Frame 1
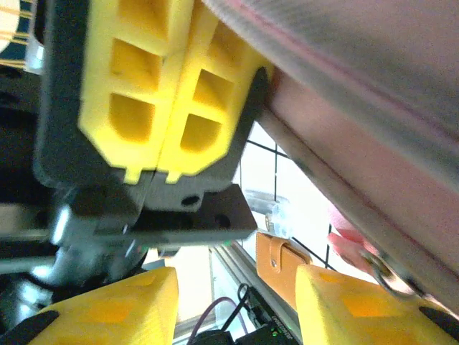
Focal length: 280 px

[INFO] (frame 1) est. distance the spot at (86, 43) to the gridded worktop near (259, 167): 35.5 cm
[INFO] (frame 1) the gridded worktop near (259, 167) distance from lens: 40.0 cm
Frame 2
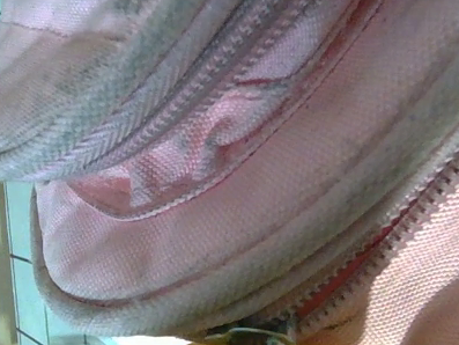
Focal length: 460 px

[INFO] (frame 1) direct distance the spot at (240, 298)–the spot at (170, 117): 50.5 cm
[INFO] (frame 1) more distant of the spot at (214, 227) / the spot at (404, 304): The spot at (214, 227)
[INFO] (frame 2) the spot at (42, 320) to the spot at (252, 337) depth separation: 45.7 cm
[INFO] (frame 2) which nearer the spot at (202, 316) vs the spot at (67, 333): The spot at (202, 316)
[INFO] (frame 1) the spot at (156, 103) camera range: 6.4 cm
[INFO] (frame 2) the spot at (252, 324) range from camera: 8.0 cm
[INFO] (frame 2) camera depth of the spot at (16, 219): 57.4 cm
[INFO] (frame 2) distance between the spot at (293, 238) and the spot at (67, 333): 47.9 cm
